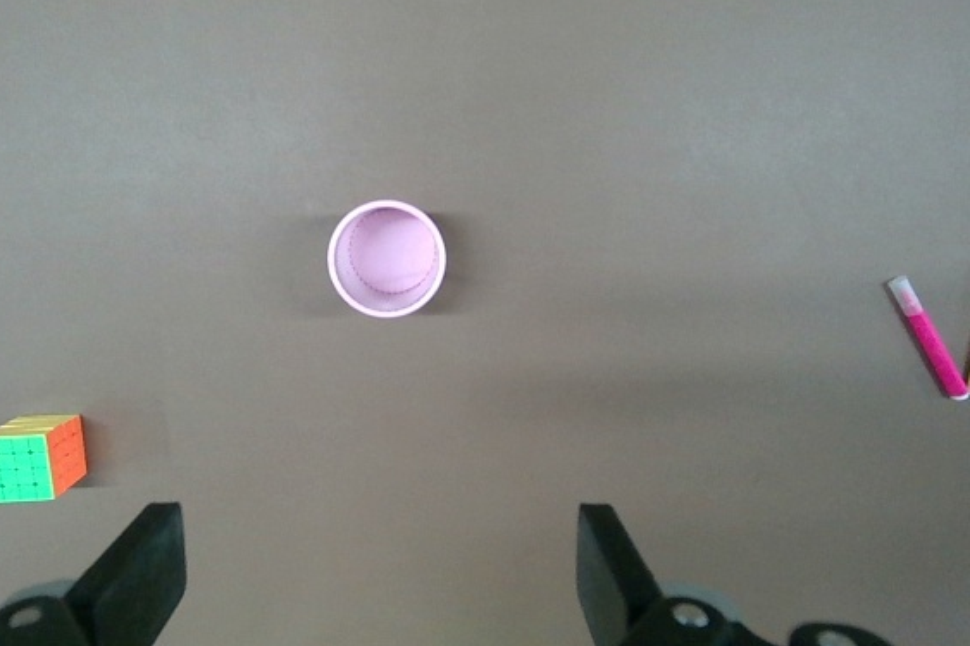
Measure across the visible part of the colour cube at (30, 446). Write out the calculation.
Physical size ≈ 7.8 cm
Edges: (28, 416), (36, 500)
Size in pixels = √((36 - 28)² + (500 - 416)²) = 84 px
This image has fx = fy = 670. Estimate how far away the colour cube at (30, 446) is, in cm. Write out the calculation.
Depth = focal length · physical size / size in pixels = 670 · 7.8 / 84 = 62.2 cm
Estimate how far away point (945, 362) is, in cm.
61.1
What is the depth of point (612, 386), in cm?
62.1
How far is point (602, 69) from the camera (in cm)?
58.3
